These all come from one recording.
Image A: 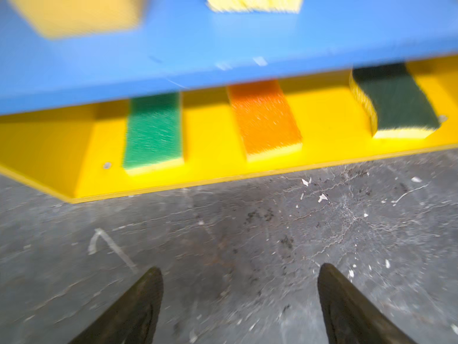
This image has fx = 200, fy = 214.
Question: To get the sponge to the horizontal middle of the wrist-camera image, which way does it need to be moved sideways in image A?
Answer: right

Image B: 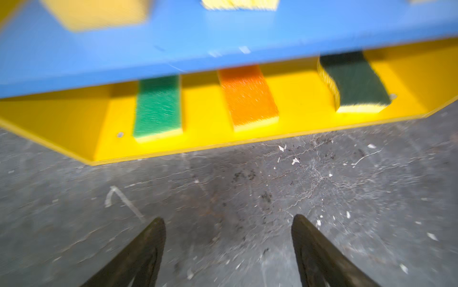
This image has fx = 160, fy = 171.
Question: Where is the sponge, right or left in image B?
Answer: left

